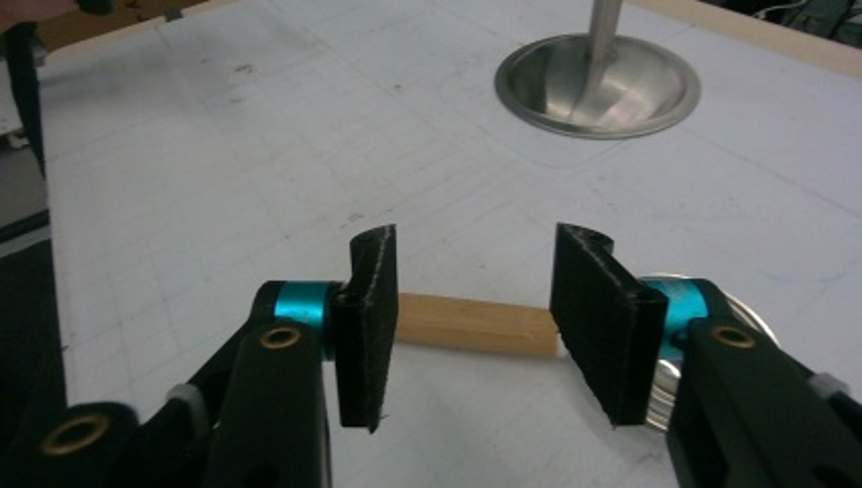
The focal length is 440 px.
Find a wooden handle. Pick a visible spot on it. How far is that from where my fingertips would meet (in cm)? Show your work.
Where the fingertips would meet: pixel (465, 269), depth ≈ 11.2 cm
Wooden handle: pixel (448, 322), depth ≈ 19.1 cm
Ahead = object depth − fingertip depth = 19.1 − 11.2 = 7.9 cm
Right of the fingertips ≈ -0.1 cm
Down from the fingertips ≈ 2.7 cm
Total distance = √(ahead² + right² + down²) = √(7.9² + (-0.1)² + 2.7²) = 8.3 cm
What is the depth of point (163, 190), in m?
0.298
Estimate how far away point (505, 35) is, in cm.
39.3
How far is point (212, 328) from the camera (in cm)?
22.1
